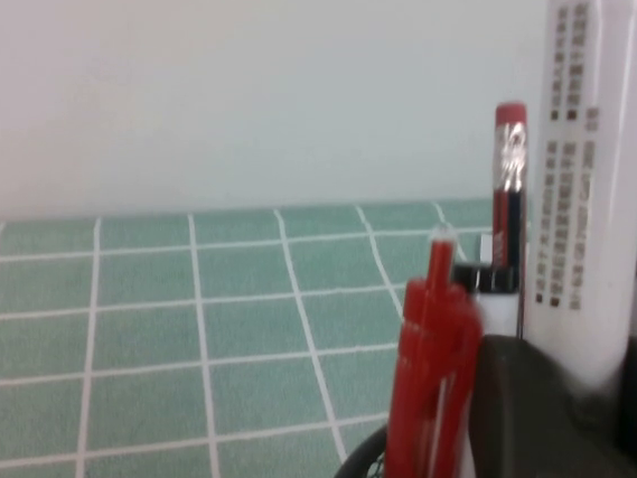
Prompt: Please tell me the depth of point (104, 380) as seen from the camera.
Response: 296 millimeters

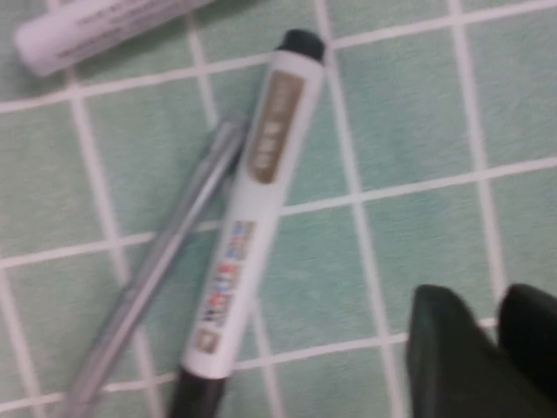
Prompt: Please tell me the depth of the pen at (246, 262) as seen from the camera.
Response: 145 millimeters

